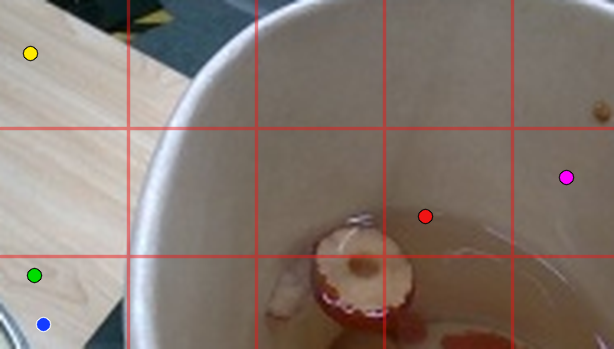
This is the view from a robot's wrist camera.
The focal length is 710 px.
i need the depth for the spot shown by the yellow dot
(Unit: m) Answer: Around 0.539 m
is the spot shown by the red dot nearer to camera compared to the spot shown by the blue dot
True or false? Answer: True
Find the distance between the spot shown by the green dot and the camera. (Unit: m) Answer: Around 0.384 m
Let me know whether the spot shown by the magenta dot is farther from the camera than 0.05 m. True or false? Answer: True
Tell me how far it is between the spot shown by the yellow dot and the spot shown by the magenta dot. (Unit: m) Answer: Around 0.494 m
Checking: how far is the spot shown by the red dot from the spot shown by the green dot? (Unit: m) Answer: Around 0.300 m
